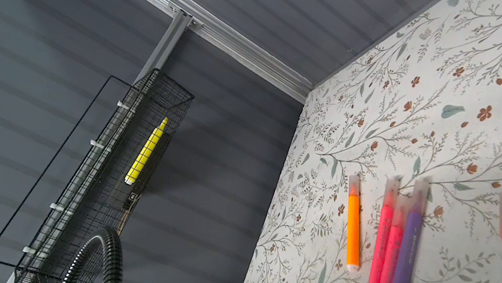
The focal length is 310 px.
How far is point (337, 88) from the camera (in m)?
0.703
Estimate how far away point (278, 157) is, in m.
0.825
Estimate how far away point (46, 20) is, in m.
0.640
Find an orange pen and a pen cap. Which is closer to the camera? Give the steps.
Orange pen: pixel (354, 241), depth ≈ 40.1 cm
Pen cap: pixel (421, 188), depth ≈ 34.6 cm
Comparison: 34.6 < 40.1
Closer: pen cap
